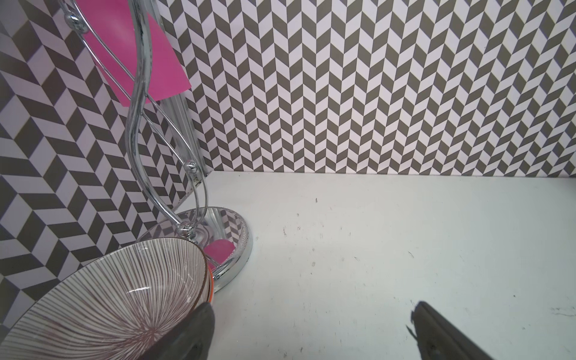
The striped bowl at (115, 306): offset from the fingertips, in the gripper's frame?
Left by 187 millimeters, down by 92 millimeters, forward by 66 millimeters.
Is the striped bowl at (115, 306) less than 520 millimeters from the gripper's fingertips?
Yes.
